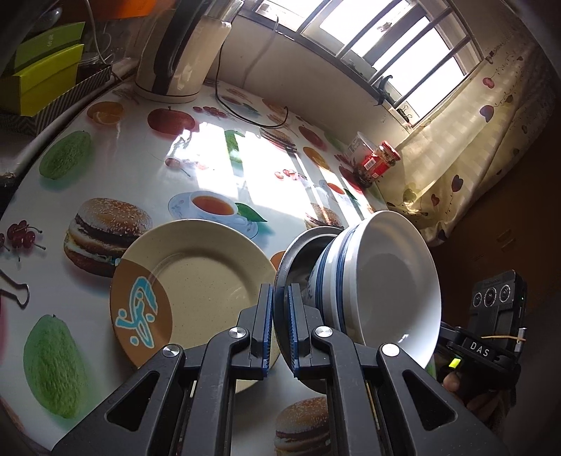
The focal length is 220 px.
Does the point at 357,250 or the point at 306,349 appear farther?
the point at 357,250

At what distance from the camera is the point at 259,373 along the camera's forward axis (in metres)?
0.064

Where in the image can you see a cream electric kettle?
(179, 53)

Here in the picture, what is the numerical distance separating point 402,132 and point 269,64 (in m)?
0.548

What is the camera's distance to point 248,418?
143mm

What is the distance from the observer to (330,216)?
374 mm

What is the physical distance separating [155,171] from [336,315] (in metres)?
0.249

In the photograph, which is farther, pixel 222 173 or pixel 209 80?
pixel 209 80

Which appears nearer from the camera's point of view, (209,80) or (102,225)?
(102,225)

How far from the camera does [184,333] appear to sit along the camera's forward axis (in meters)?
0.145

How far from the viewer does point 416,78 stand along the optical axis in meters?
0.488

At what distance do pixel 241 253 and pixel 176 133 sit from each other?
22.3 centimetres

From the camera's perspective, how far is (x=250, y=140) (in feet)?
1.202

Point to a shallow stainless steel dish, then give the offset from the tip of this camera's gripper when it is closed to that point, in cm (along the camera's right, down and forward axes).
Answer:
[298, 253], offset (1.2, -2.4, 0.3)

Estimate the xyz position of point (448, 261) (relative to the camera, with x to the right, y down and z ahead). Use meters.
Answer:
(0.897, 0.136, 0.877)

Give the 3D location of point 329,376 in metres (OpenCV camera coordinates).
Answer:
(0.018, 0.051, 0.065)

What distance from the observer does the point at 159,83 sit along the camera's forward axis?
0.259m

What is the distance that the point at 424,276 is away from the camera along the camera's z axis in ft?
0.467

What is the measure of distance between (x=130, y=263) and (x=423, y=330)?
229mm
